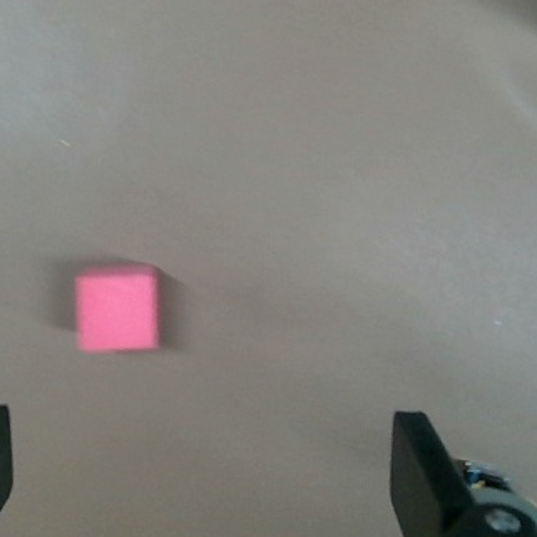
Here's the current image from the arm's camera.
Please check if the pink cube's width goes beyond 8 cm. no
Find the depth of the pink cube. Measure in centimeters. 51.9 cm
